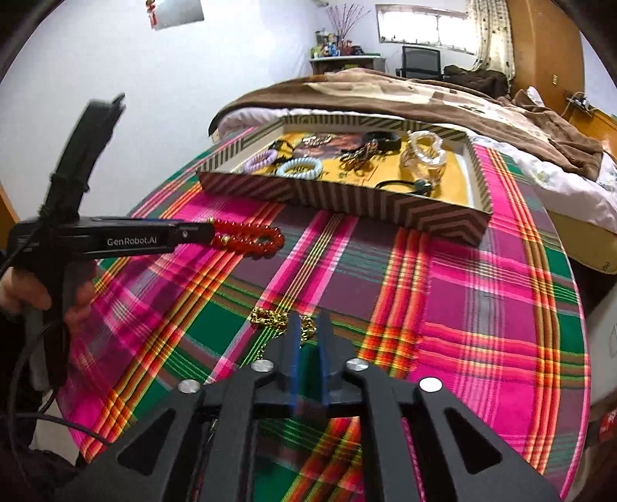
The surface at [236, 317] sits 154 mm from the camera.
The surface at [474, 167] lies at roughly 214 mm from the camera.
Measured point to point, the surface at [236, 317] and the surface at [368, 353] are 90 mm apart.
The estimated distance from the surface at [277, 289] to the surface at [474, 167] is 260 mm.
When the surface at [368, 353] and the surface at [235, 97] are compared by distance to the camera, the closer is the surface at [368, 353].
